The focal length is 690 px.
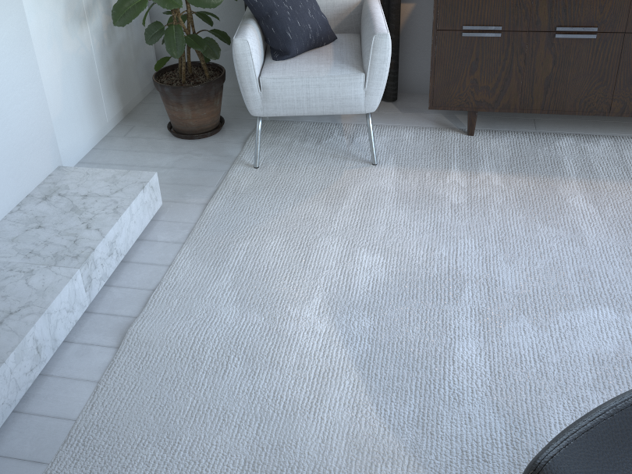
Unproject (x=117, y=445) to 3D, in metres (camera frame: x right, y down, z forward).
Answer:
(-0.46, 0.48, 1.63)

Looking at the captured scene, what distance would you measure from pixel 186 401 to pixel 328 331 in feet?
1.41

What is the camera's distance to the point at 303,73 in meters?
2.55

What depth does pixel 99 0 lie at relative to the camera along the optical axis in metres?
2.87

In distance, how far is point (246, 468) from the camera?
5.15 ft

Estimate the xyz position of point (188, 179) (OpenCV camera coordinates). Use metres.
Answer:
(-0.50, -0.23, 2.70)

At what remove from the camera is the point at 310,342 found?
1.89 m

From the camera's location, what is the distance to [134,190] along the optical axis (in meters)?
2.33

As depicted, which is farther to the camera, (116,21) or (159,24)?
(159,24)

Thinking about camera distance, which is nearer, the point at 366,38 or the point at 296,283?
the point at 296,283

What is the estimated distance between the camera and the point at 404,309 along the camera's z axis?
199 cm

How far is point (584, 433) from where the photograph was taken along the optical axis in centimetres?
108

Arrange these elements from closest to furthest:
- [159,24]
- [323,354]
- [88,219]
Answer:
[323,354] < [88,219] < [159,24]

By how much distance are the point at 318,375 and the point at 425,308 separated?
0.39 meters

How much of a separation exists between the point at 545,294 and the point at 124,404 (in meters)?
1.20

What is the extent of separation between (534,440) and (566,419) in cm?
11

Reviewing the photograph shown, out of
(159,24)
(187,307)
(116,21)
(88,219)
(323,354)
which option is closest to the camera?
(323,354)

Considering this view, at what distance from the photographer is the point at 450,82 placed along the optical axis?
2767 millimetres

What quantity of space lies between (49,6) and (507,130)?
1.92 metres

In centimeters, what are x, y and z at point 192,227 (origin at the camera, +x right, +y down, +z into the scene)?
(-43, -3, 240)

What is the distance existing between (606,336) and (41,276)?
1549mm

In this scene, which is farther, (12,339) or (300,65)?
(300,65)

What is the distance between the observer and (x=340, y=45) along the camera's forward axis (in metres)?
2.76
